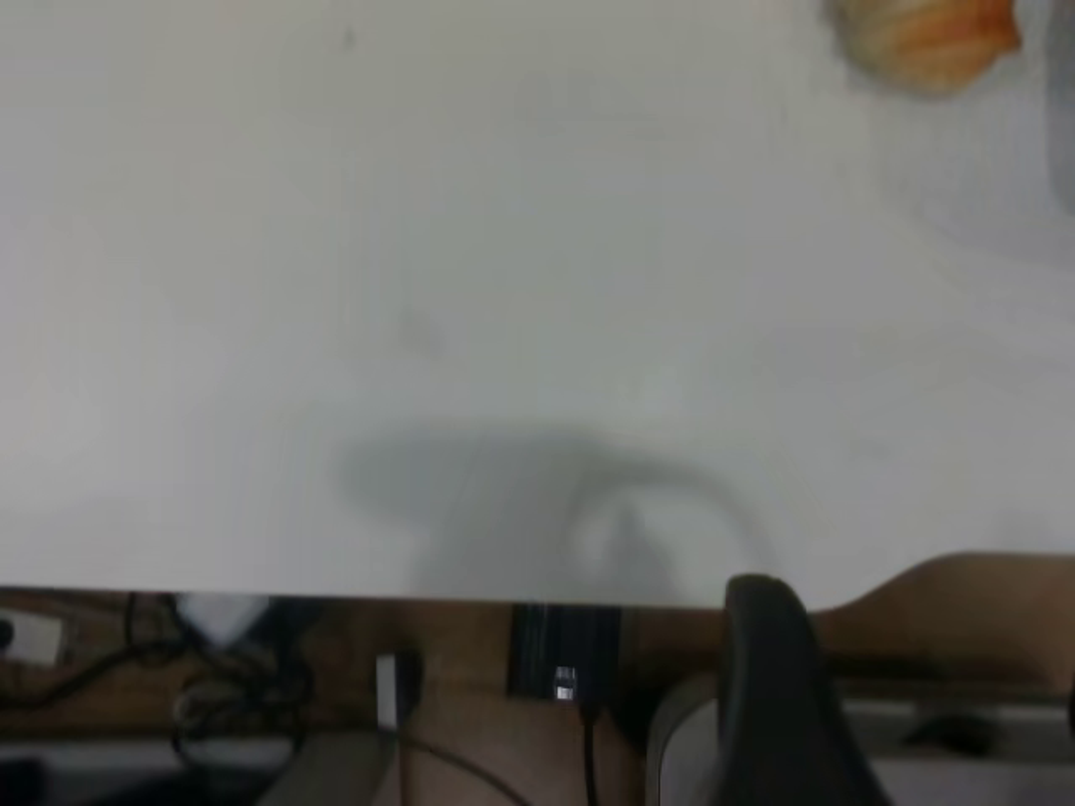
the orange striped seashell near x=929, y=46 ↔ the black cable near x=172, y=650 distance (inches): 42.0
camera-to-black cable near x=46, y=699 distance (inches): 46.3
